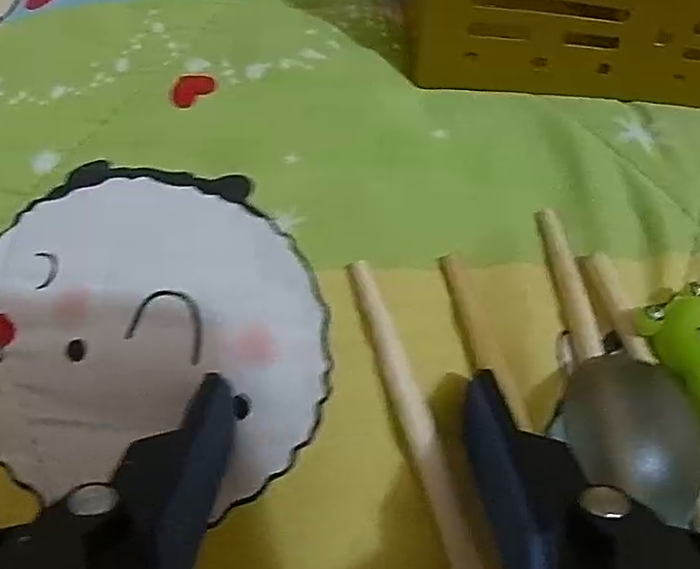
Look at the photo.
range to the spot at 73,330: 129 mm.
viewer distance to the chopstick located at 425,449: 117 mm.
the spot at 223,469 distance from lens: 104 mm.
measured depth of the spot at 298,309: 134 mm.
the spot at 344,62 observed depth: 177 mm.
range to the spot at 485,59: 167 mm.
the spot at 262,219-the spot at 582,553 closer to camera: The spot at 582,553.
